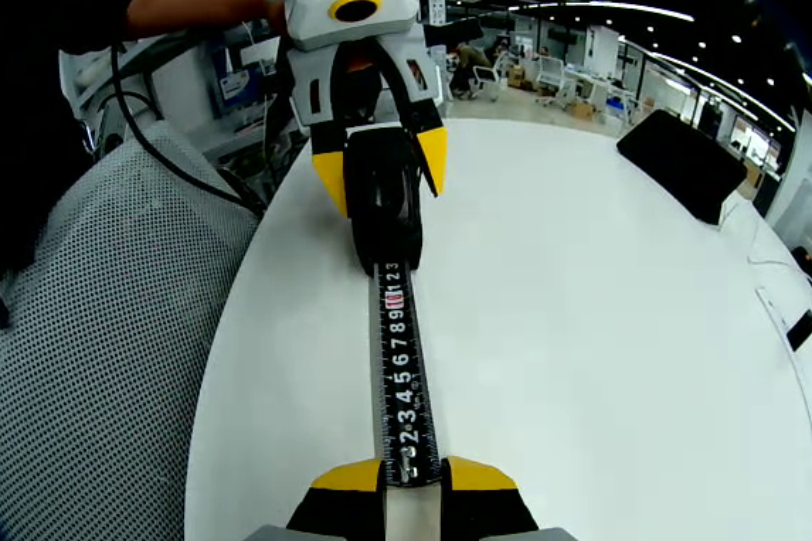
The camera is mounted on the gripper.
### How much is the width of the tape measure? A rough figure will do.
Approx. 25 mm.

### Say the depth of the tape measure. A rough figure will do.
Approx. 133 mm.

